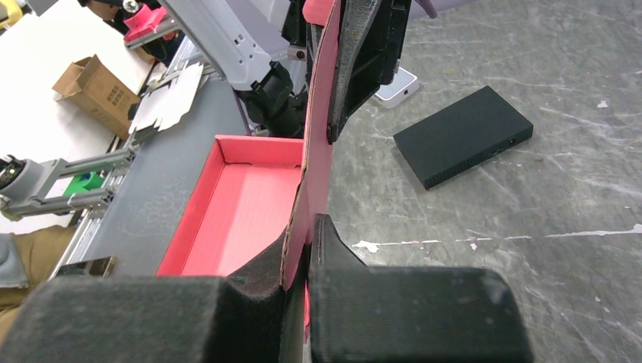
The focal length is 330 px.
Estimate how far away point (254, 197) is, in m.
0.22
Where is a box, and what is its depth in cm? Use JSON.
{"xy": [88, 85], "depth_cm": 230.8}
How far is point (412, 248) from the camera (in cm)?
42.3
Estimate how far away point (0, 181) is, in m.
0.85
